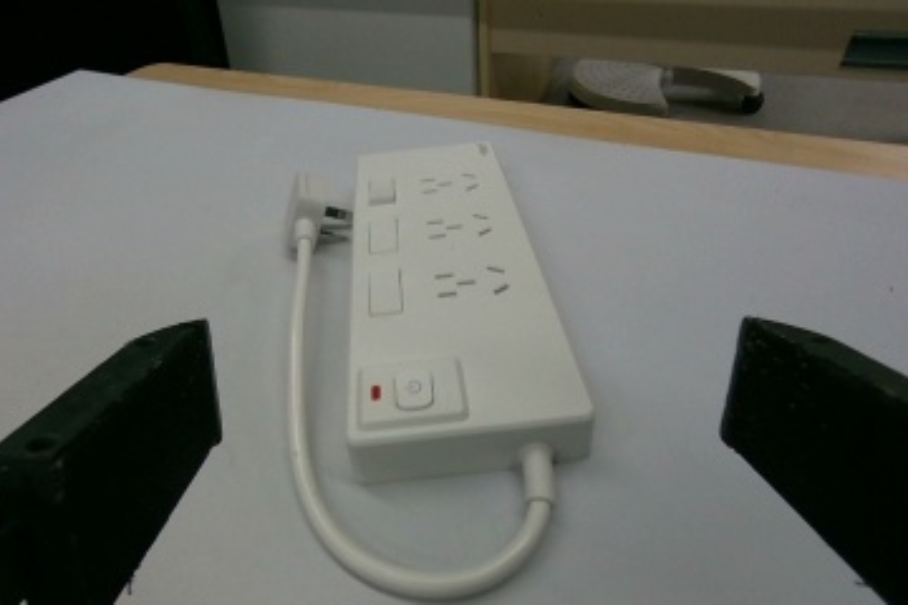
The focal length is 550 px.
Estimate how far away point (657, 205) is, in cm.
31.9
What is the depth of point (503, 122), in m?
0.470
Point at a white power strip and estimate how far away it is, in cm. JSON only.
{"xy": [467, 384], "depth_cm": 19.8}
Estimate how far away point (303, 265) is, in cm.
26.4
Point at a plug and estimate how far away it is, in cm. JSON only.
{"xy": [319, 220], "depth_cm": 29.5}
